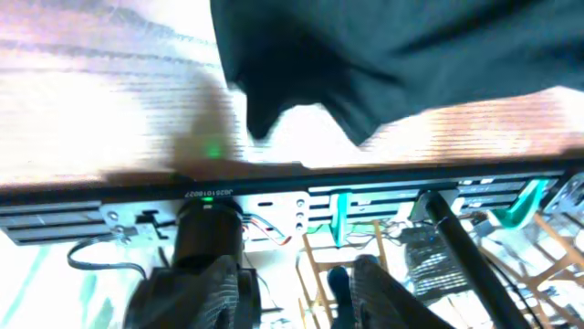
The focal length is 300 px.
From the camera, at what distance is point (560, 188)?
34.6 centimetres

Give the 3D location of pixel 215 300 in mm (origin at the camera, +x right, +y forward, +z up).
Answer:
(-21, 79, -36)

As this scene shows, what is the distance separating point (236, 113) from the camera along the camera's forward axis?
0.855 feet

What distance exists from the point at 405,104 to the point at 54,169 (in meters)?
0.330

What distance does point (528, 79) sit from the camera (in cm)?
26.6

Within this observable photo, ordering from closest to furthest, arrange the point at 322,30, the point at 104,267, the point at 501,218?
the point at 322,30 < the point at 104,267 < the point at 501,218

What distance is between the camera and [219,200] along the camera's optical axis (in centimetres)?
28.6

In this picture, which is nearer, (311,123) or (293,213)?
(311,123)

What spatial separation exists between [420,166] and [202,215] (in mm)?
237

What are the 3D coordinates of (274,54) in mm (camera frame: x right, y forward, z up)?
(-16, 229, 85)

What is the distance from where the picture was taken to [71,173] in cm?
27.7

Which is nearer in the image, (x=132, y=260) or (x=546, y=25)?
(x=546, y=25)

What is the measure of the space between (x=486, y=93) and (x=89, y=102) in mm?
345

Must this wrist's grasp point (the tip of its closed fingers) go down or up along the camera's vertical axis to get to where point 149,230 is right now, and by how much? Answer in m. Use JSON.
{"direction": "down", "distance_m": 0.029}

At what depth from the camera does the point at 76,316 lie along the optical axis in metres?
1.067

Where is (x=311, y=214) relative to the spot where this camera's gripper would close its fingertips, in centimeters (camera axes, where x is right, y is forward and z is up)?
(2.0, 22.5, -1.9)

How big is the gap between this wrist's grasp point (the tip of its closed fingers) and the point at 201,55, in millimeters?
188

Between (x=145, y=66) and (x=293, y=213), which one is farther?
(x=293, y=213)

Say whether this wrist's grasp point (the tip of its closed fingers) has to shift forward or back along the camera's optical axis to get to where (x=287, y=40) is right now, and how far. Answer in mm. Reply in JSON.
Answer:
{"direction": "forward", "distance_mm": 129}

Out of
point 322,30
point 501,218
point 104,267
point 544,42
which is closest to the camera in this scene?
point 322,30

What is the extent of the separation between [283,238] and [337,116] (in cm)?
13.9

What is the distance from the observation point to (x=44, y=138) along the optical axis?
25.1 centimetres

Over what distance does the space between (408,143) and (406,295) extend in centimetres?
26.1

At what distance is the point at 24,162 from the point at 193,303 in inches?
11.79

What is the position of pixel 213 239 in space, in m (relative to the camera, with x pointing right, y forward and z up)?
(-0.075, 0.275, -0.069)

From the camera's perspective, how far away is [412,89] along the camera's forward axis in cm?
26.1

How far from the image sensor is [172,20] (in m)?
0.207
